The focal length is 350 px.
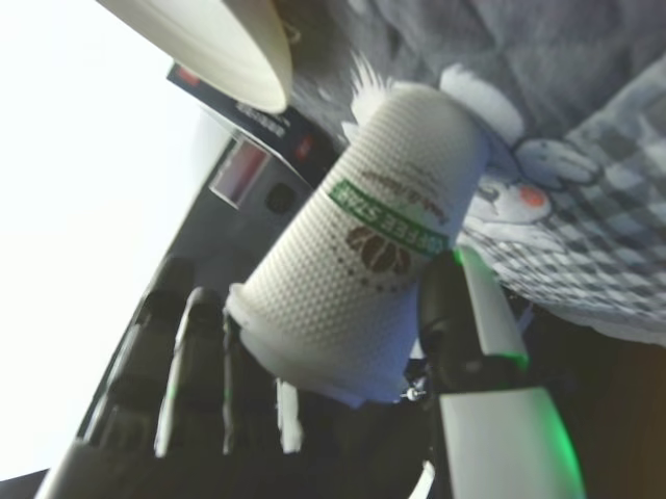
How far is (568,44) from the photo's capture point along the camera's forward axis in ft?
0.249

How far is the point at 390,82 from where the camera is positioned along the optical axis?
14.2 centimetres

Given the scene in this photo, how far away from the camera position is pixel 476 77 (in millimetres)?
106

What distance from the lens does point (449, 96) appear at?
117mm

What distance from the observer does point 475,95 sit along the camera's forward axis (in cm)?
11.3

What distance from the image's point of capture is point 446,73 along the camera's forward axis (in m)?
0.112

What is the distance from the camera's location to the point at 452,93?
0.119 metres

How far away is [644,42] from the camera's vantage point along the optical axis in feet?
0.212
